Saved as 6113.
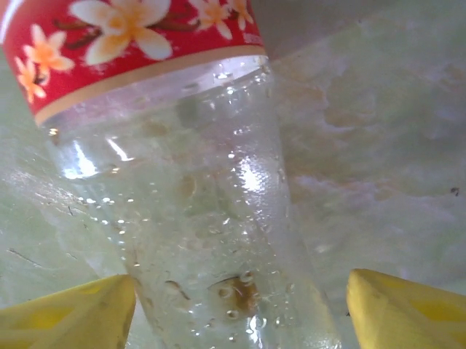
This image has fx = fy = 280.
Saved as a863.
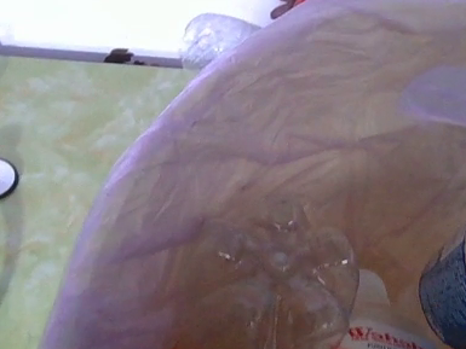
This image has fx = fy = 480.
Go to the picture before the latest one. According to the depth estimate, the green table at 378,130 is 11.1 cm from the camera.
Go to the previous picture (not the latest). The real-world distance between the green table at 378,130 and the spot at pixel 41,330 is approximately 12.2 cm.
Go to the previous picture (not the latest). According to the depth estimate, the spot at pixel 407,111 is 11.0 cm from the camera.
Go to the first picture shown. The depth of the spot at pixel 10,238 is 12.1 cm.
